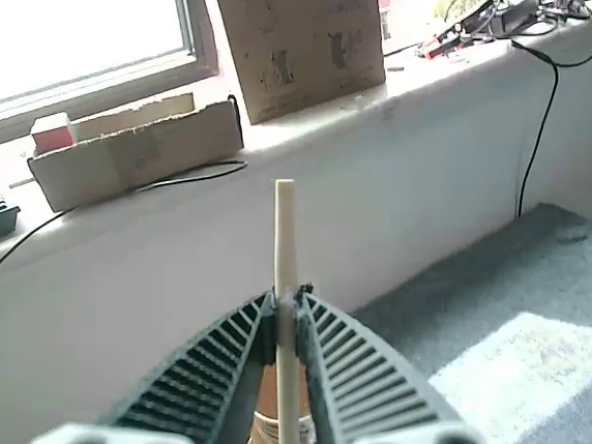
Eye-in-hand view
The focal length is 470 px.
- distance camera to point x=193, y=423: 8.5 cm
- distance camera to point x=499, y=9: 64.0 cm
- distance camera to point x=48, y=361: 45.1 cm
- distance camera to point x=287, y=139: 48.6 cm
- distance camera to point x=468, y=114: 62.6 cm
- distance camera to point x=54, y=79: 72.3 cm
